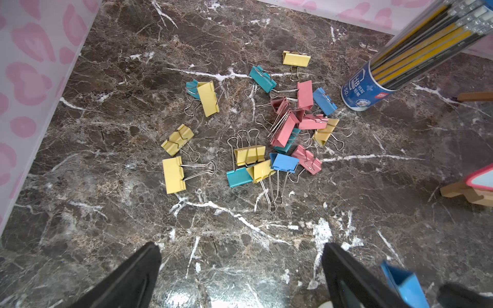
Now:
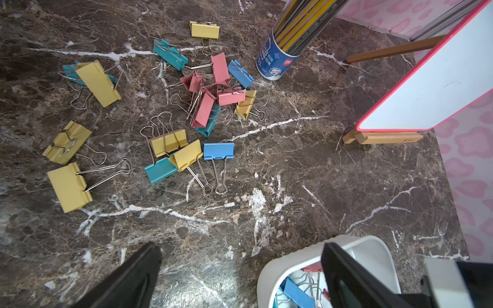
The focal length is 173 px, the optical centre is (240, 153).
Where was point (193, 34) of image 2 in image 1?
[285, 62]
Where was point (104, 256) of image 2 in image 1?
[183, 237]
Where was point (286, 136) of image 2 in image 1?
[365, 172]
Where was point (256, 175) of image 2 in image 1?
[324, 205]
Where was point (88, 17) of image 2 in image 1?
[207, 46]
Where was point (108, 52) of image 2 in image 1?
[216, 73]
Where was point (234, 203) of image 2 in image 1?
[298, 227]
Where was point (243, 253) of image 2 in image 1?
[299, 282]
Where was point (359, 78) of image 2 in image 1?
[474, 121]
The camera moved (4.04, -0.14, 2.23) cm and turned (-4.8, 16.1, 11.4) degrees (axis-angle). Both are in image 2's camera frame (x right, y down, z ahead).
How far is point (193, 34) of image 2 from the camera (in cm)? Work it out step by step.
In image 1: (285, 62)
Lens distortion: small, but non-square pixels can throw off triangulation
Depth ≈ 31.4 cm
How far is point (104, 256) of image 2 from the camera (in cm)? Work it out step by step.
In image 1: (183, 237)
Lens distortion: small, but non-square pixels can throw off triangulation
Depth ≈ 22.2 cm
